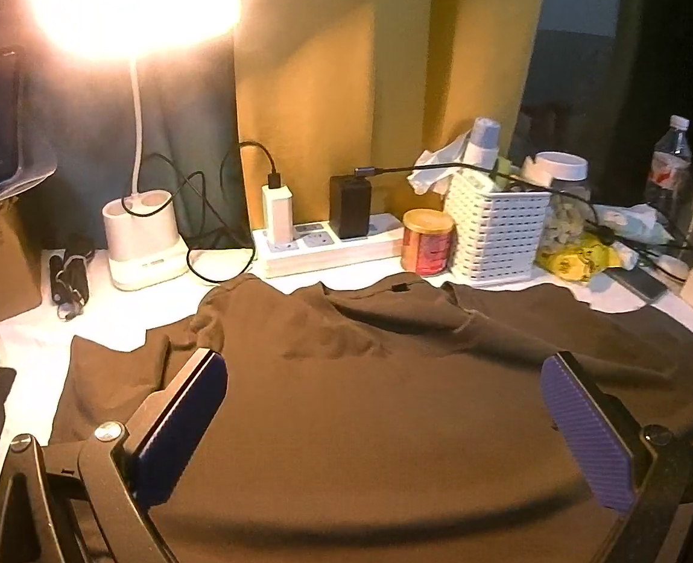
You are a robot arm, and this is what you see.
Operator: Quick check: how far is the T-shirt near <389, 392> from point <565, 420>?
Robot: 196 mm.
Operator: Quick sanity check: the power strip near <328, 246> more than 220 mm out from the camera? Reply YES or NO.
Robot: YES.
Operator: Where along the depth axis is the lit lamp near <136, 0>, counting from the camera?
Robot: 174 mm.
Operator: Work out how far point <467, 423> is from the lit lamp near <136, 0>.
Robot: 392 mm.
